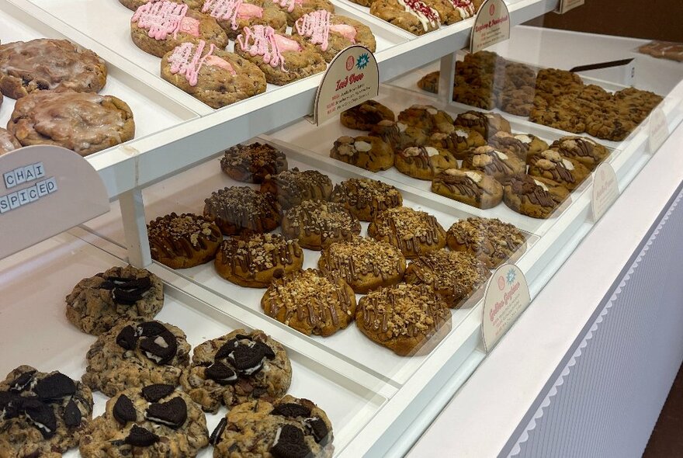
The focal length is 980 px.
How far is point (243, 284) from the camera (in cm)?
110.0
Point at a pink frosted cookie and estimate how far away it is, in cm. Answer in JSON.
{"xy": [212, 74], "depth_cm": 92.4}
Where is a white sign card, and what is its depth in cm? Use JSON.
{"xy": [503, 303], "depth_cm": 95.0}
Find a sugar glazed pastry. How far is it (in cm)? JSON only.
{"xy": [71, 120], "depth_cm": 79.3}
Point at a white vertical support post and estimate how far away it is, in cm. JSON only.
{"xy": [135, 228], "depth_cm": 105.9}
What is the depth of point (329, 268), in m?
1.117
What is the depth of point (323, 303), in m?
1.037
